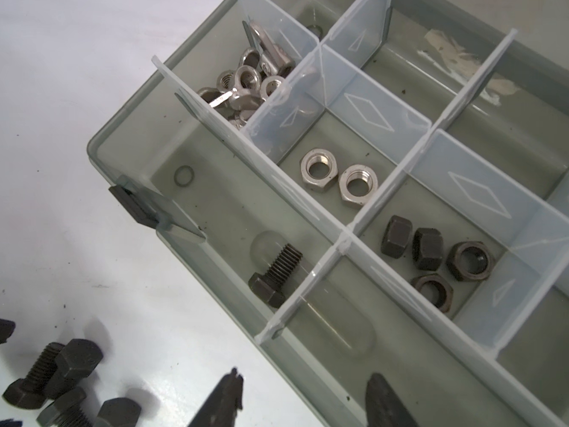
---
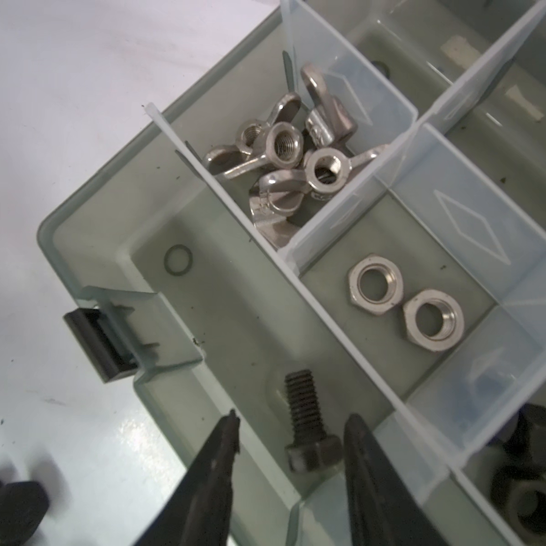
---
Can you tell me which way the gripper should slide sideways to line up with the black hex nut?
right
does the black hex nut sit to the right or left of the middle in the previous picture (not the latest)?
right
